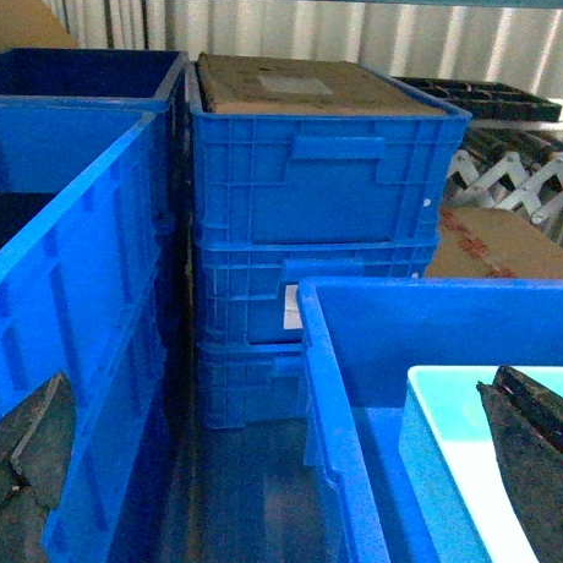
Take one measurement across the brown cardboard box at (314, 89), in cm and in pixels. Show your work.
True size ~ 28.5 cm
Endpoints: (202, 83), (406, 94)
Size in pixels = sqrt((406 - 202)**2 + (94 - 83)**2) = 204 px
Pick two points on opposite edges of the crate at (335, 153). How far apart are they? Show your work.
True size ~ 30.9 cm
Endpoints: (193, 156), (454, 152)
Size in pixels = sqrt((454 - 193)**2 + (156 - 152)**2) = 261 px
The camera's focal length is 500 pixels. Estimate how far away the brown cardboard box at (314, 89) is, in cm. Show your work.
Distance from the camera = focal length * true size / size in pixels = 500 * 28.5 / 204 = 69.9 cm
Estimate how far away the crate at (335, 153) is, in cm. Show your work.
Distance from the camera = focal length * true size / size in pixels = 500 * 30.9 / 261 = 59.2 cm
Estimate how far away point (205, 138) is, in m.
0.55
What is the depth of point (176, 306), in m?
0.74
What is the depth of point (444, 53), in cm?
155.2
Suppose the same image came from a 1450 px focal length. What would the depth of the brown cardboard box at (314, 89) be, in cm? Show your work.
Distance from the camera = focal length * true size / size in pixels = 1450 * 28.5 / 204 = 202.6 cm
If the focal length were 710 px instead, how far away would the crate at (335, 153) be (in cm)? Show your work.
Distance from the camera = focal length * true size / size in pixels = 710 * 30.9 / 261 = 84.1 cm
